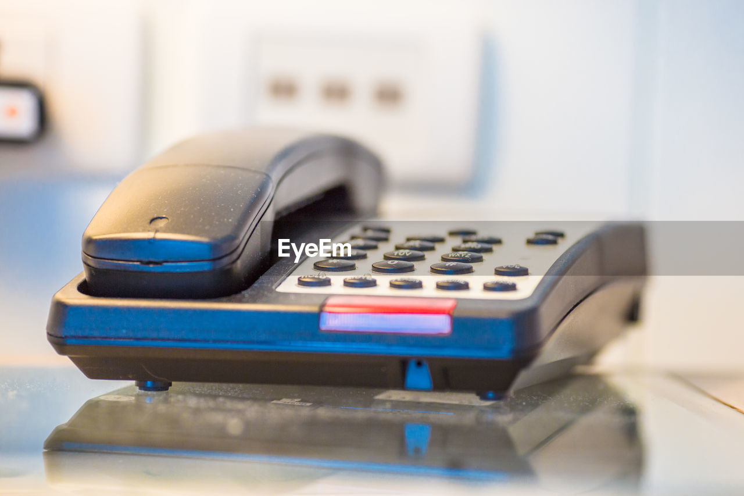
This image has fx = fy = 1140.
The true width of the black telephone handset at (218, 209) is 2.2 inches.
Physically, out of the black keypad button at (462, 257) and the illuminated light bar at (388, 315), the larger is the illuminated light bar.
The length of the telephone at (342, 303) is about 7.4 inches.
